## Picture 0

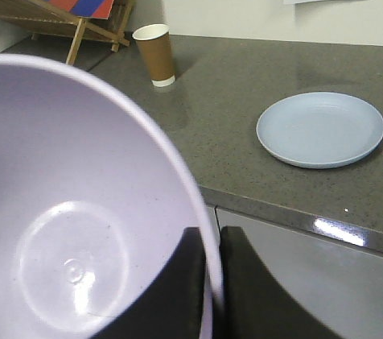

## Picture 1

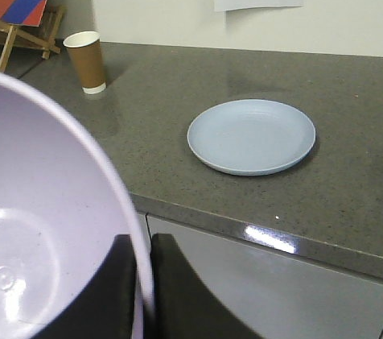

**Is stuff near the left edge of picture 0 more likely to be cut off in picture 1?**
yes

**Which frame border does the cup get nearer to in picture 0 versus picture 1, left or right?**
right

